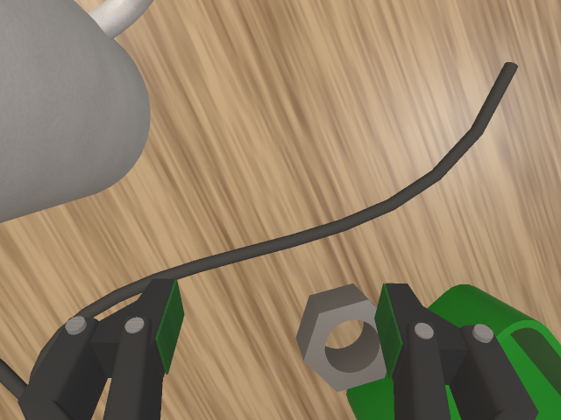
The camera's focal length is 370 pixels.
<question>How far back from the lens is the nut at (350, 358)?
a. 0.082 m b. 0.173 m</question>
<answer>b</answer>
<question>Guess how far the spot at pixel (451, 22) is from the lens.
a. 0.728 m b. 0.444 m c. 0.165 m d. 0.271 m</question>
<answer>c</answer>
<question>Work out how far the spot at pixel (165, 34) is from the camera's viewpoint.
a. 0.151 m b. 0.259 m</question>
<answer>a</answer>
